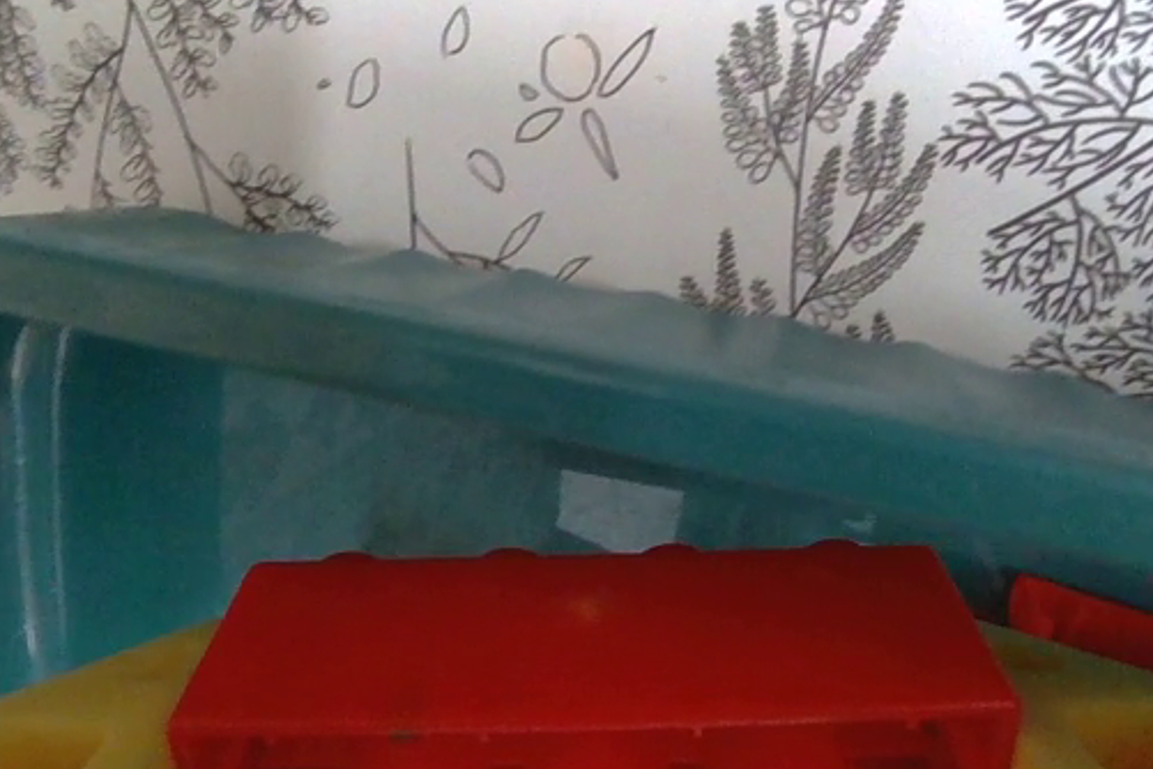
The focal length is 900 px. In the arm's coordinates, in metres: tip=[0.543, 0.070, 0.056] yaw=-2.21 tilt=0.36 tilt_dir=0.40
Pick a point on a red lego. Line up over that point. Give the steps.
Red lego: pixel (673, 710)
Going straight down, the gripper lands at: (591, 666)
Error right in the image ≈ 0.013 m
Error up in the image ≈ 0.015 m, ignoring height (the point only appears below the landing spot because of the viewpoint)
Image right, in the arm's axes = (cos(yaw), sin(yaw)) = (cos(-2.21), sin(-2.21)) = (-0.597, -0.803)
Image up, in the arm's axes = (-sin(yaw), cos(yaw)) = (0.803, -0.597)
Move = error right * image right + error up * image up = 0.013 * (-0.597, -0.803) + 0.015 * (0.803, -0.597) = (0.004, -0.019) m
Goal = tip + move = (0.543, 0.070) + (0.004, -0.019) = (0.547, 0.051) m
Distance to move = sqrt(0.004^2 + (-0.019)^2) = 0.019 m
Lined up before the move (within 0.02 m)? 0.019 < 0.02, so yes
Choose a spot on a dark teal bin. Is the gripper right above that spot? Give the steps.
Dark teal bin: pixel (104, 410)
Going straight down, the gripper lands at: (591, 666)
Error right in the image ≈ -0.088 m
Error up in the image ≈ 0.011 m
Image right, in the arm's axes = (cos(yaw), sin(yaw)) = (cos(-2.21), sin(-2.21)) = (-0.597, -0.803)
Image up, in the arm's axes = (-sin(yaw), cos(yaw)) = (0.803, -0.597)
Move = error right * image right + error up * image up = -0.088 * (-0.597, -0.803) + 0.011 * (0.803, -0.597) = (0.061, 0.064) m
Goal = tip + move = (0.543, 0.070) + (0.061, 0.064) = (0.604, 0.134) m
Distance to move = sqrt(0.061^2 + 0.064^2) = 0.088 m
Lined up (within 0.02 m)? 0.088 >= 0.02, so no
